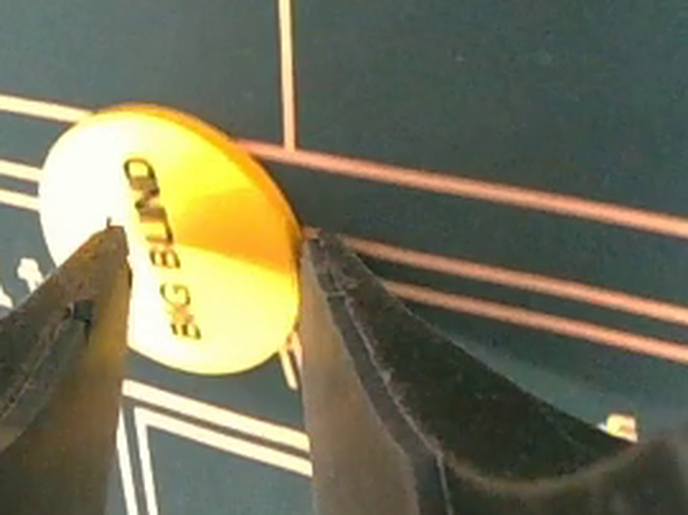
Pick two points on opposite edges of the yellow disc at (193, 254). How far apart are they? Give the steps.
True size ≈ 4.8 cm
Opposite edges: (81, 123), (276, 350)
Size in pixels = √((276 − 81)² + (350 − 123)²) = 299 px
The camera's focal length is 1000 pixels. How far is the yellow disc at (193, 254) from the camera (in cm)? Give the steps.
Distance = focal length × true size ÷ size in pixels = 1000 × 4.8 ÷ 299 = 16.1 cm
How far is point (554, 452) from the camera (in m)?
0.071
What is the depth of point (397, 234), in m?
0.143
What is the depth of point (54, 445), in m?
0.086
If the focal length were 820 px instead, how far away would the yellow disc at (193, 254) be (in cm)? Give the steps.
Distance = focal length × true size ÷ size in pixels = 820 × 4.8 ÷ 299 = 13.2 cm
